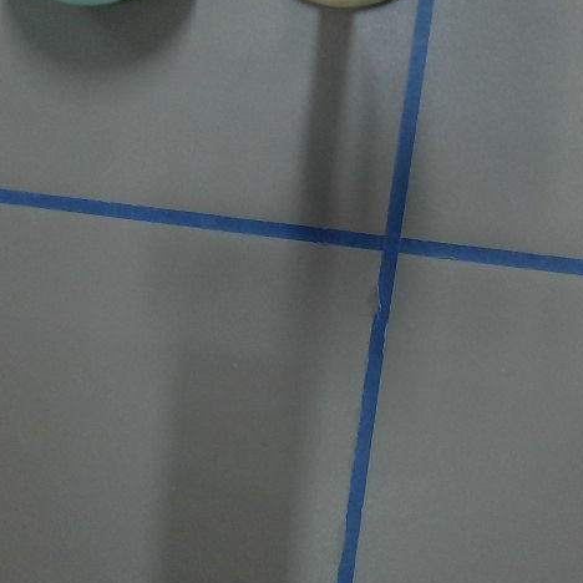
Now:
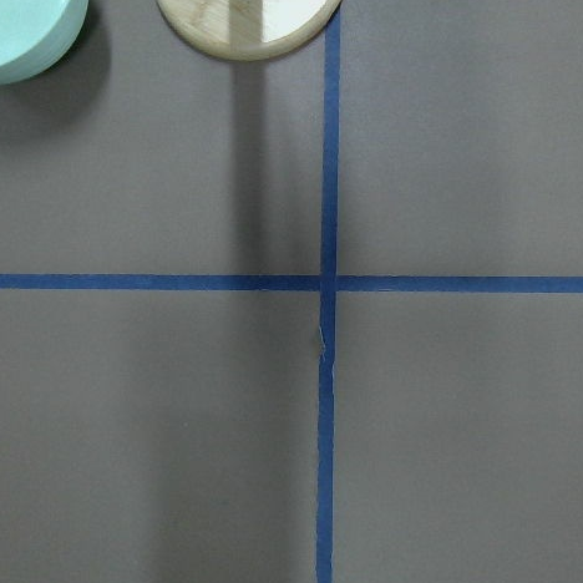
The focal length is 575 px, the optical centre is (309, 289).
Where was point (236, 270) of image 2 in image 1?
[301, 221]
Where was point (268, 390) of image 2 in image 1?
[319, 342]
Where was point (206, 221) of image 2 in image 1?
[276, 167]
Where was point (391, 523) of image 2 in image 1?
[424, 484]
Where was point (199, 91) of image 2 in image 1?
[284, 34]
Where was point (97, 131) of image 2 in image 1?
[177, 63]
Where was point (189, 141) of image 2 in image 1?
[268, 84]
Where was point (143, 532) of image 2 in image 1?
[184, 462]
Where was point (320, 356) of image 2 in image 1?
[375, 316]
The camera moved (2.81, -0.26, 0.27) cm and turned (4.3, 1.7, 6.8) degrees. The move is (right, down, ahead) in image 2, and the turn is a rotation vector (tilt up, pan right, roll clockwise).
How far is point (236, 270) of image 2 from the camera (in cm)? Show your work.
Same point in image 1: (301, 221)
Lens distortion: small
With the camera's turn undone = (301, 221) rotated by (-4.3, -1.7, -6.8) degrees = (279, 267)
Parallax in x = 279 - 236 = 43 px
Pixels from centre = 279 - 309 = -30 px
Depth = (focal length * move right - pixels from centre * move ahead) / parallax = (575 * 2.81 - (-30) * 0.27) / 43 = (1615.75 - (-8.1)) / 43 = 1623.85 / 43 = 37.8 cm
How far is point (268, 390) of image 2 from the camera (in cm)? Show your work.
Same point in image 1: (319, 342)
Lens distortion: small
With the camera's turn undone = (319, 342) rotated by (-4.3, -1.7, -6.8) degrees = (311, 385)
Parallax in x = 311 - 268 = 43 px
Pixels from centre = 311 - 309 = 2 px
Depth = (focal length * move right - pixels from centre * move ahead) / parallax = (575 * 2.81 - 2 * 0.27) / 43 = (1615.75 - 0.54) / 43 = 1615.21 / 43 = 37.6 cm
